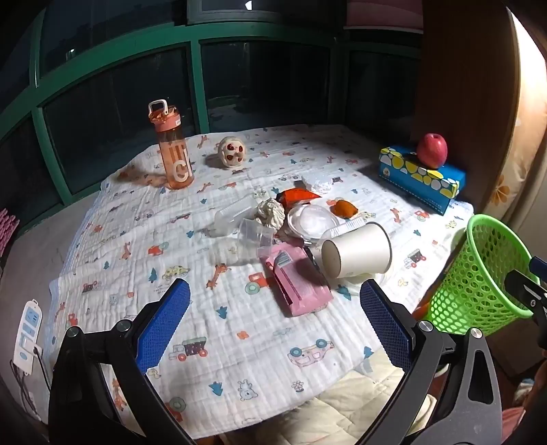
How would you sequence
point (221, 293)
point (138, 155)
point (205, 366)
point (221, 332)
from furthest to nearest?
point (138, 155)
point (221, 293)
point (221, 332)
point (205, 366)

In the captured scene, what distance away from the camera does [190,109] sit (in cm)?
61.4

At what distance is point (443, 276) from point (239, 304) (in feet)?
1.14

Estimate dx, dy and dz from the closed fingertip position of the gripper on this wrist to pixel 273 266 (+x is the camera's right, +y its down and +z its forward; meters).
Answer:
(-0.003, 0.032, 0.182)

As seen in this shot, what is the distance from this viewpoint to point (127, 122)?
0.53 meters

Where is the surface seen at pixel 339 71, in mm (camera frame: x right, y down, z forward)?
(295, -681, 753)

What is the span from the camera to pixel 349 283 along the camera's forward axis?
28.6 cm

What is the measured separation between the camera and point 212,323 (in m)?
0.25

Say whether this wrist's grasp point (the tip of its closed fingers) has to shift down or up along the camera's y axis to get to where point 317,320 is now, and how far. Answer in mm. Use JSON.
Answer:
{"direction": "down", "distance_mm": 92}

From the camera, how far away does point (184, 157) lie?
475mm

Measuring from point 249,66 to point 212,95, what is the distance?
17.3 cm

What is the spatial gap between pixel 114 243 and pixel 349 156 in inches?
27.36

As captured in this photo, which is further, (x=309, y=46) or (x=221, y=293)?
(x=309, y=46)

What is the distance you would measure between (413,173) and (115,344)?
557 mm

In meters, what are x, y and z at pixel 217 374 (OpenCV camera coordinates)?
(-0.067, 0.179, 0.193)

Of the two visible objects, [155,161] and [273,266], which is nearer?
[273,266]

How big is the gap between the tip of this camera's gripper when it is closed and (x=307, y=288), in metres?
0.15

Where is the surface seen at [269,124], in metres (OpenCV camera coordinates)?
(-0.025, -0.394, 0.798)

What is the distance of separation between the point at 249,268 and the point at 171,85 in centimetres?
64.2

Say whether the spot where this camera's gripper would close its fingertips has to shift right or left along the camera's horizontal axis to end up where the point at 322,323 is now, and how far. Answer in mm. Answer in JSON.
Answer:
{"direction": "right", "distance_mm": 60}

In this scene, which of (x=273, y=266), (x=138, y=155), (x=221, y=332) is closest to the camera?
(x=221, y=332)

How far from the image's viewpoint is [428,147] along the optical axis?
364mm

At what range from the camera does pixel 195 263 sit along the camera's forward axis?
32.8 cm

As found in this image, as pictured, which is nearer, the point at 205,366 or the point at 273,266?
the point at 205,366

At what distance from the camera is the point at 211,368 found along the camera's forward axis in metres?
0.20

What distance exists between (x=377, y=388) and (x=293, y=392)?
149 millimetres

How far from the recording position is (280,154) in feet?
2.11
